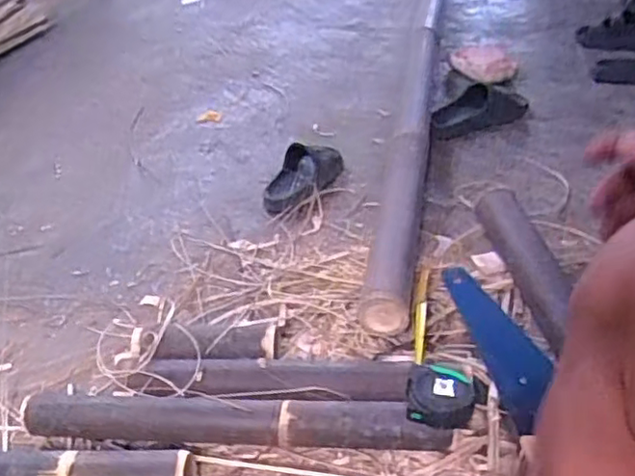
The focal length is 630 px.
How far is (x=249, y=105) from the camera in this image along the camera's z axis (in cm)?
159.5

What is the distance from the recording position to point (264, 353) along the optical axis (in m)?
0.881

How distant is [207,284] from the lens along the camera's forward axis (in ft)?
3.500

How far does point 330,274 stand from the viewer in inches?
41.92

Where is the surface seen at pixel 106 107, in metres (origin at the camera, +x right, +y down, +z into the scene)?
(-0.539, -0.322, 1.644)

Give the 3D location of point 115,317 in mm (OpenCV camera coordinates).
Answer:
(-344, 136, 1046)

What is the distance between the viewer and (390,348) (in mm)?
907

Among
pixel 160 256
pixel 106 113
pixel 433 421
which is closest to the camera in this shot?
pixel 433 421

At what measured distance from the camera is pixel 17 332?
3.392 feet

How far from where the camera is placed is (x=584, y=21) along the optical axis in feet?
5.647

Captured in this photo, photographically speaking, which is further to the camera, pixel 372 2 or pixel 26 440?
pixel 372 2

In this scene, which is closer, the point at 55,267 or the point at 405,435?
the point at 405,435

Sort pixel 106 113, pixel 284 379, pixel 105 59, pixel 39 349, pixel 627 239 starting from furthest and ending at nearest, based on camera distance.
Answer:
1. pixel 105 59
2. pixel 106 113
3. pixel 39 349
4. pixel 284 379
5. pixel 627 239

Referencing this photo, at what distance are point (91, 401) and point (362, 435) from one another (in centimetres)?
36.4

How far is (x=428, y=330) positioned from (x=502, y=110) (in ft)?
2.306

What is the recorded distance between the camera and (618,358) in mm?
367

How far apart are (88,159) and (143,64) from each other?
466mm

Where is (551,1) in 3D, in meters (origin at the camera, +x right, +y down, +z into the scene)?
(0.621, -0.616, 1.881)

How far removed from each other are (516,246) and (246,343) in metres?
0.465

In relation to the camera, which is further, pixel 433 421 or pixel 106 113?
pixel 106 113

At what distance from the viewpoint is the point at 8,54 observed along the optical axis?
72.58 inches

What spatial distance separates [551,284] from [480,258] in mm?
114

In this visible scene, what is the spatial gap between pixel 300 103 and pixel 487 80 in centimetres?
43.0
